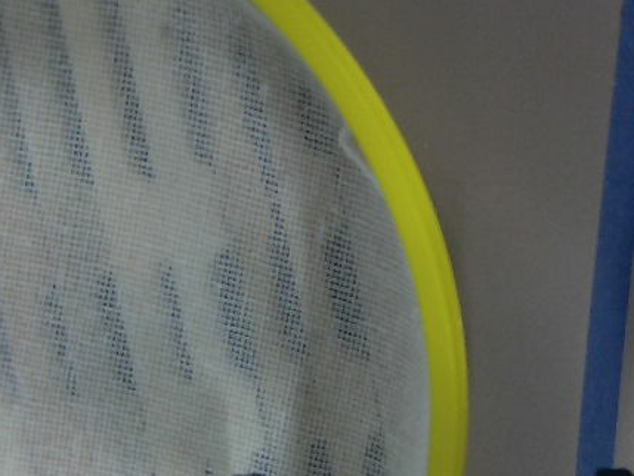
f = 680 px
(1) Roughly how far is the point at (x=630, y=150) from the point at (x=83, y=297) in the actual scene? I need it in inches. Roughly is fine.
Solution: 6
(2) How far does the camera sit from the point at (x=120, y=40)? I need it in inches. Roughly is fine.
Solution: 7
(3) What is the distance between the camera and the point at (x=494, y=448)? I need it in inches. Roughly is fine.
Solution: 7
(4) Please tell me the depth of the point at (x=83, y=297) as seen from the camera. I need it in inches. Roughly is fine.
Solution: 7
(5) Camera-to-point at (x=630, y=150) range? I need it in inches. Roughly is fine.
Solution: 7
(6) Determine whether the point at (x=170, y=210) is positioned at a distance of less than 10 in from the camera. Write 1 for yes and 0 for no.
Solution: 1
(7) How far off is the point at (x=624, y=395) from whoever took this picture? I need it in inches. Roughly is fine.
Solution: 7
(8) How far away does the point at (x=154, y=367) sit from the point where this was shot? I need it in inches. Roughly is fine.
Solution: 7
